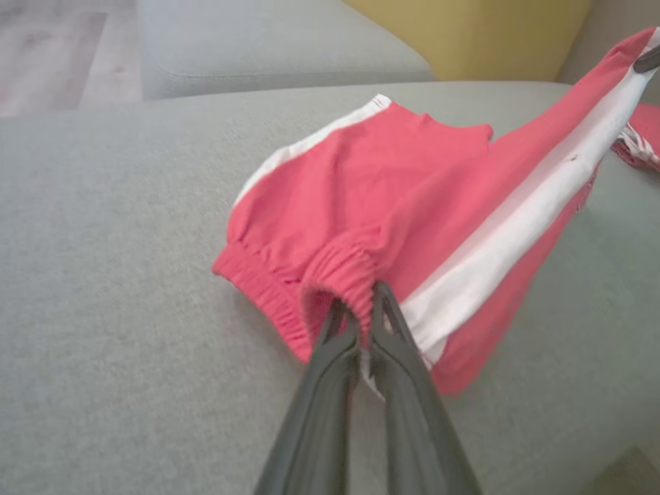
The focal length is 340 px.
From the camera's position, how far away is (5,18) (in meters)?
1.543

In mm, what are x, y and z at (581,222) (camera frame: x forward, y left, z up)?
(289, -233, 23)

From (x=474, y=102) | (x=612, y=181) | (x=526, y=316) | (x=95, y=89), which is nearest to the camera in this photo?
(x=526, y=316)

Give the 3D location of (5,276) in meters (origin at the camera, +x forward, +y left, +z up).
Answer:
(0.211, 0.195, -0.018)

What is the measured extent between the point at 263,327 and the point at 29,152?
272 mm

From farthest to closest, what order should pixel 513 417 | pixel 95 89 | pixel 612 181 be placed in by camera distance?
pixel 95 89
pixel 612 181
pixel 513 417

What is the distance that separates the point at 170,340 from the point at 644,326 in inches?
13.30

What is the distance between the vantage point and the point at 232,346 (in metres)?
0.193

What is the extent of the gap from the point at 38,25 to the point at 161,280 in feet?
6.700

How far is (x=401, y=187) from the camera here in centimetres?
26.9

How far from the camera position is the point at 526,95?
1.684ft

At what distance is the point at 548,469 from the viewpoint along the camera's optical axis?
0.183 meters

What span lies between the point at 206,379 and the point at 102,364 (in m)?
0.054

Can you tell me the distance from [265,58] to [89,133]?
35.2 centimetres

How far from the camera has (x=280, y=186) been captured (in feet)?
0.811

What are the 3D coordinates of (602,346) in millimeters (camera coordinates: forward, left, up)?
(224, -196, -72)

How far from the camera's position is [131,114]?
352mm

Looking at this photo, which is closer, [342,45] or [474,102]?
[474,102]

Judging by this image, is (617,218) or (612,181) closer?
(617,218)

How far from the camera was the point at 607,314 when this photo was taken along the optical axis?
0.238 meters

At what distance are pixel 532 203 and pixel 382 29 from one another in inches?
32.93

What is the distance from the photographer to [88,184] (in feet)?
0.886

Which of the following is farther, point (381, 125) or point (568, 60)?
point (568, 60)
